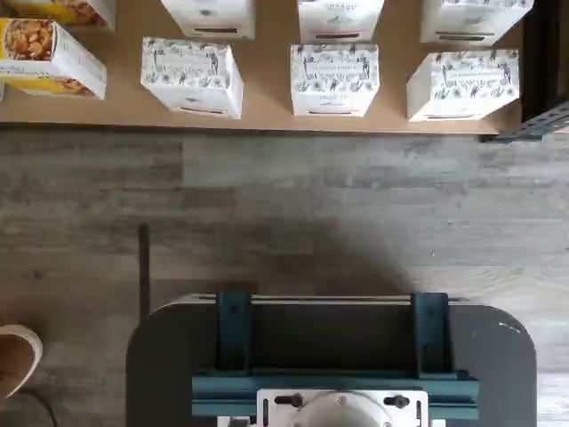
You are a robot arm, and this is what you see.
Looking at the grey wood-look floor at [356, 205] and the dark mount at [329, 357], the camera sits closer to the dark mount.
The distance from the grey wood-look floor at [356, 205] to the dark mount at [329, 357] is 16.0 inches.
The distance between the lens and the point at [286, 126] is 37.5 inches.
Along the camera's viewing axis, the tan board at [268, 99] is 37.3 inches out.
The camera sees the point at [25, 114] at a depth of 37.5 inches.
The camera sees the point at [174, 54] at a depth of 29.6 inches.
The point at [7, 91] lies at roughly 37.3 inches from the camera.
The point at [553, 367] is at a depth of 39.9 inches.
